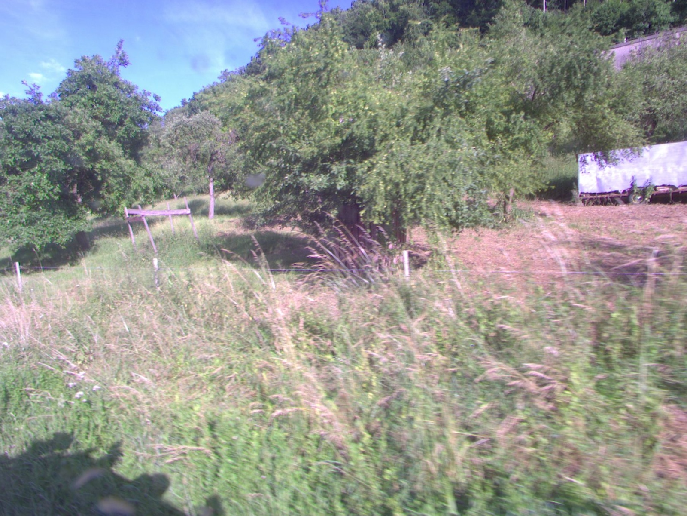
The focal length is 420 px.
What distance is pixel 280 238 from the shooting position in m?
16.0

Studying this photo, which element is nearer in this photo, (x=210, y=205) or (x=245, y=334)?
(x=245, y=334)

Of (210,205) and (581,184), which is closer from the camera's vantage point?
(581,184)

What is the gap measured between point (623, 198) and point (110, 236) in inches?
965

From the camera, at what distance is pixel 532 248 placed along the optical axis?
40.2 feet

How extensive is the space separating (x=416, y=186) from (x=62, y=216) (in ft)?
52.2

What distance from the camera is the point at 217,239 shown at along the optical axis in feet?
53.0

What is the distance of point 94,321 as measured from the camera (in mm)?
6902

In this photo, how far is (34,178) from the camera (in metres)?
15.4

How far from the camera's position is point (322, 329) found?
191 inches

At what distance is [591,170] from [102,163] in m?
21.8

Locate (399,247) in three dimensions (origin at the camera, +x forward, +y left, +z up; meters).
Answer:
(9.01, -1.21, 0.22)

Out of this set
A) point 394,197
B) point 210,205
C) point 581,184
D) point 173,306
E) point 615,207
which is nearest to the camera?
point 173,306

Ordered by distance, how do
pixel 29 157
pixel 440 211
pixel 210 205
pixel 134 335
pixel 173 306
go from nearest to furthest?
pixel 134 335
pixel 173 306
pixel 440 211
pixel 29 157
pixel 210 205

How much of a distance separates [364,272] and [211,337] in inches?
201

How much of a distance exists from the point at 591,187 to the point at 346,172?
1558 centimetres

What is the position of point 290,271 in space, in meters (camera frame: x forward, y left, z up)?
(11.76, 1.45, -0.36)

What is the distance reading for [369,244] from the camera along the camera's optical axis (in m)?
10.1

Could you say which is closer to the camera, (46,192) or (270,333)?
(270,333)

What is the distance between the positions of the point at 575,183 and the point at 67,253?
23.6 metres

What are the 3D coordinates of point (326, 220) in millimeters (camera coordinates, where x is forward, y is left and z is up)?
(10541, 426, 891)

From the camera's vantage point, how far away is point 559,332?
12.6ft

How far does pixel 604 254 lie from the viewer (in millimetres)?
10902
